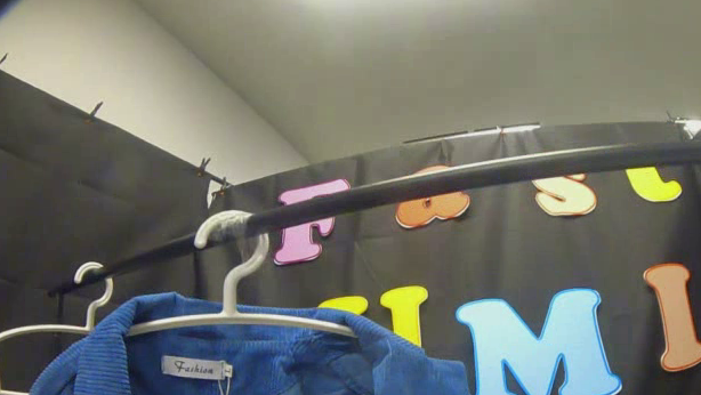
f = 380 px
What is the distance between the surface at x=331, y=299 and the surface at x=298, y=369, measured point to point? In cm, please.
They're about 77.2 centimeters apart.
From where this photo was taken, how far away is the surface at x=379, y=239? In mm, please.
That's 1086 millimeters.
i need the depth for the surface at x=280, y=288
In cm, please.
Somewhere near 111.6 centimeters.
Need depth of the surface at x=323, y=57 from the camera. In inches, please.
That's 90.9 inches.
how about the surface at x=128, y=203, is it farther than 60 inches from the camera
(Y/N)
N
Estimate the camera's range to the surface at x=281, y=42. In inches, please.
I'd estimate 86.9 inches.
